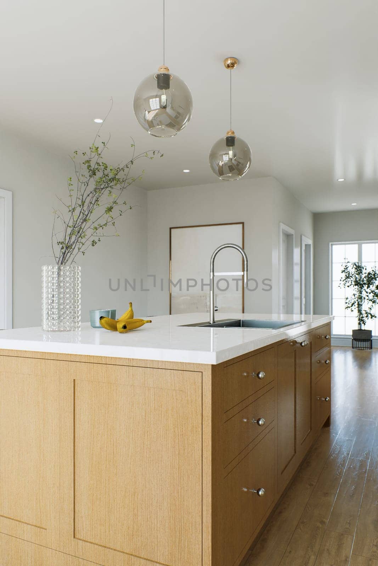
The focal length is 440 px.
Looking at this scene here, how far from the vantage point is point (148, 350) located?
1.35 meters

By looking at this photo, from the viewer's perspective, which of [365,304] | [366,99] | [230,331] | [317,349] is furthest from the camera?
[365,304]

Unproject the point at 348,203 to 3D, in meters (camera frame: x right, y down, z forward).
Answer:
(2.89, -1.44, 7.95)

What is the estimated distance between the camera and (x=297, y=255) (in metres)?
7.36

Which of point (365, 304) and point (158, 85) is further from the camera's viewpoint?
point (365, 304)

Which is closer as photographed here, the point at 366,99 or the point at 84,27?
the point at 84,27

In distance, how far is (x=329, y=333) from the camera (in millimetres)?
3291

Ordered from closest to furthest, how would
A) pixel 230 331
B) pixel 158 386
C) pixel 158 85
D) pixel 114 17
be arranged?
pixel 158 386
pixel 158 85
pixel 230 331
pixel 114 17

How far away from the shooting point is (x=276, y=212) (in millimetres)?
5945

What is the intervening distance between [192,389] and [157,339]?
317mm

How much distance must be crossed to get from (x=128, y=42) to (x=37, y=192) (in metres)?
2.19

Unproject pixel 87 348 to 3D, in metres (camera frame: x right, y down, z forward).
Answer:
(-0.34, 0.22, 1.46)

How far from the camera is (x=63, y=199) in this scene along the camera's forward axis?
473 centimetres

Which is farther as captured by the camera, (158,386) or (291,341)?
(291,341)

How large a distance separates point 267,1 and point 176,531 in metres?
2.42

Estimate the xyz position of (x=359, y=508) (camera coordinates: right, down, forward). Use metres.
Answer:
(0.82, 1.09, 2.11)

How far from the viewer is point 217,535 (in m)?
1.31

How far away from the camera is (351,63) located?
113 inches

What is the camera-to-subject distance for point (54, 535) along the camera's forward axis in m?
1.53

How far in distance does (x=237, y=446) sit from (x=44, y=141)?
378 centimetres

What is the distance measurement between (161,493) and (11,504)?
0.65 metres

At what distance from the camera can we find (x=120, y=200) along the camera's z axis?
5.89m

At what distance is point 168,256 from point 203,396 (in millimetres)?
5218
